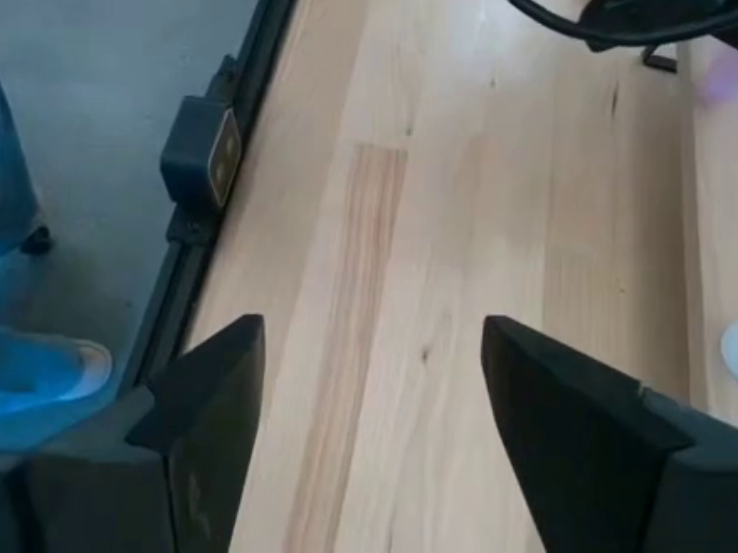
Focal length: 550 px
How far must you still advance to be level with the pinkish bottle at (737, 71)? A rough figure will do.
The pinkish bottle at (737, 71): 0.23 meters.
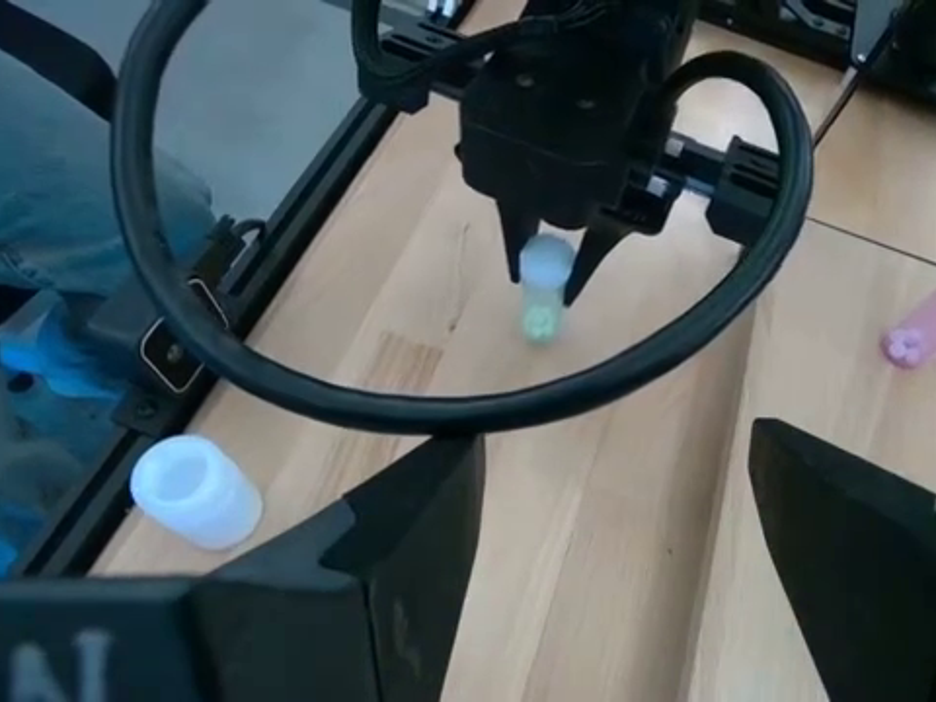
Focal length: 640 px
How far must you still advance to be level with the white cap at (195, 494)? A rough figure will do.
The white cap at (195, 494): 0.10 meters.
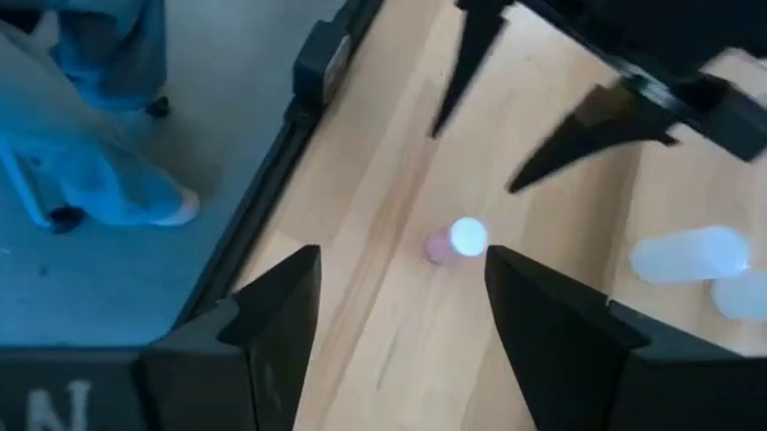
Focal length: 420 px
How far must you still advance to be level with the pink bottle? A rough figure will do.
The pink bottle: 0.15 meters.
